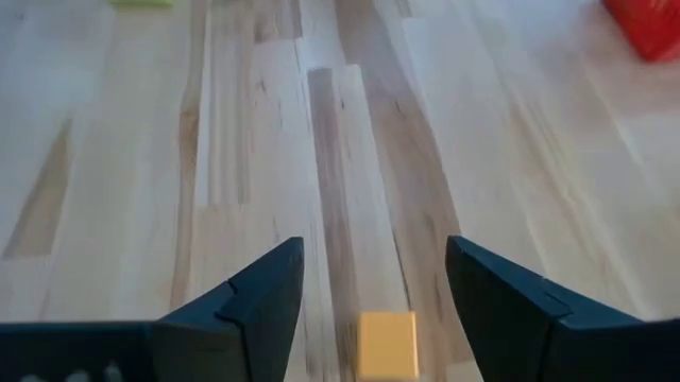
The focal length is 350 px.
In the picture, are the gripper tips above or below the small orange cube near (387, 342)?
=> In the picture, the gripper tips are above the small orange cube near (387, 342).
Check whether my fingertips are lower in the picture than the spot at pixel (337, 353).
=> No.
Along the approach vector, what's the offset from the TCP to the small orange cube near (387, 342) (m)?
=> Something like 0.036 metres.
